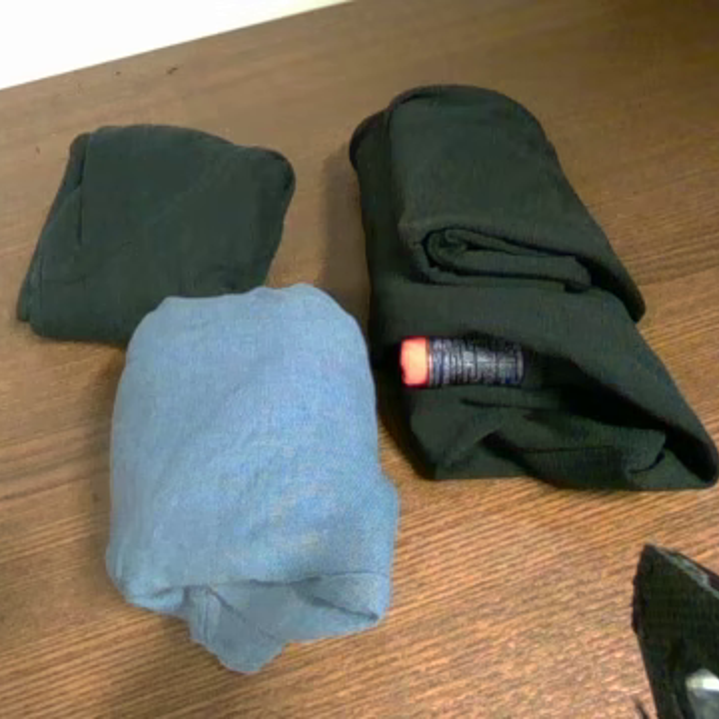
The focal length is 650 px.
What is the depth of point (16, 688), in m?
0.22
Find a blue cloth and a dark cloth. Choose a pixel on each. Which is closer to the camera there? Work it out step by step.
Blue cloth: pixel (252, 532), depth ≈ 18.3 cm
Dark cloth: pixel (492, 260), depth ≈ 26.0 cm
Comparison: 18.3 < 26.0
Answer: blue cloth
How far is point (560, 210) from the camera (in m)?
0.28
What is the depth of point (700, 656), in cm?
7.3
